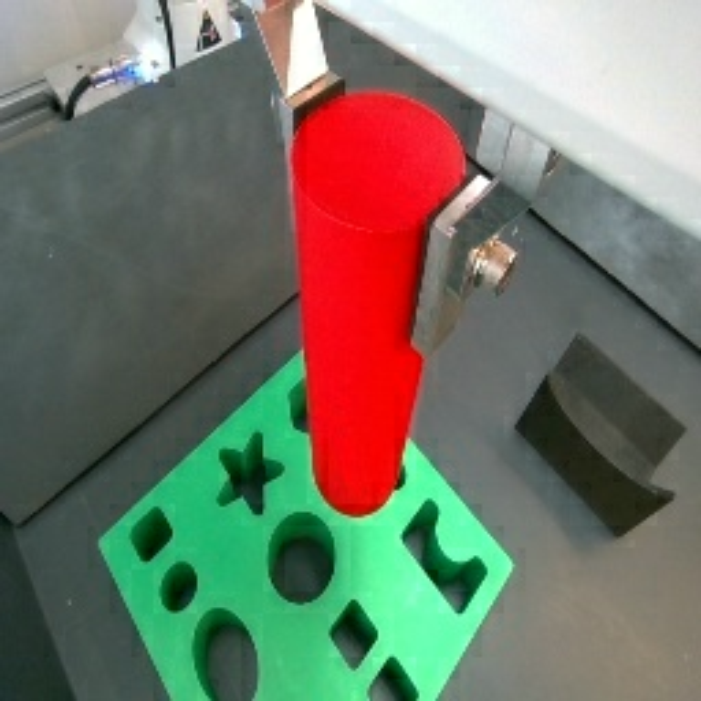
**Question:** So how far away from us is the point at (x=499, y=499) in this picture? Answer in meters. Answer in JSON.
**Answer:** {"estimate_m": 0.405}

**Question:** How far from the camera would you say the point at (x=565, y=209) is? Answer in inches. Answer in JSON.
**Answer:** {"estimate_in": 22.5}

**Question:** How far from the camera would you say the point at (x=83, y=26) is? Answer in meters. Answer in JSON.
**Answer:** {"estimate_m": 0.712}

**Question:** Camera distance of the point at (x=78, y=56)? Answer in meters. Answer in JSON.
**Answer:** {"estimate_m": 0.724}

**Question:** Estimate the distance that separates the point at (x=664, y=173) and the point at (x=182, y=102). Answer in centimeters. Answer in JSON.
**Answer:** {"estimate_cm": 43.4}

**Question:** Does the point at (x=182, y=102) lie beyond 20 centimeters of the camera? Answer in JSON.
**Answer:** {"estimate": true}

